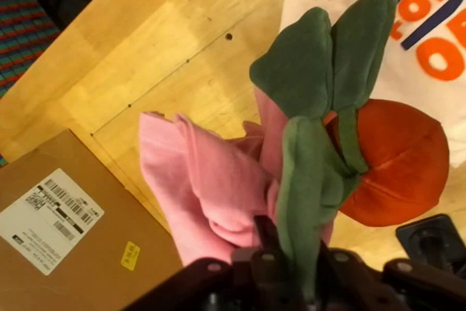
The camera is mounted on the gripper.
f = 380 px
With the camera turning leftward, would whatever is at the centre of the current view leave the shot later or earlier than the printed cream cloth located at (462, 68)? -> later
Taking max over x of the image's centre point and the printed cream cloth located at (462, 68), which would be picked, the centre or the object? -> the object
